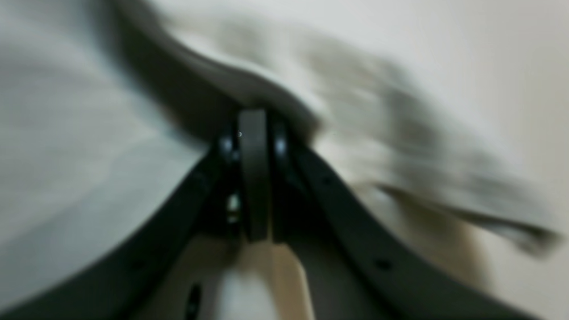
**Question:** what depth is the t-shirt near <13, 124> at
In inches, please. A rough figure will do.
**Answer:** 3 inches.

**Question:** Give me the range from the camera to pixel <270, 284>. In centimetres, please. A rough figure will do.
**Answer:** 11 centimetres.

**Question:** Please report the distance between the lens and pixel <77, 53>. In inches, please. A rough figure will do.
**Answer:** 4 inches.

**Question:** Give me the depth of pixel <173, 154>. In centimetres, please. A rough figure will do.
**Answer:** 11 centimetres.

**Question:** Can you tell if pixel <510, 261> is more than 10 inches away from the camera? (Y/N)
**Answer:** N.

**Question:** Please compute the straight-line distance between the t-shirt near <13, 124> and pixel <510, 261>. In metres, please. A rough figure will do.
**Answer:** 0.23 metres.

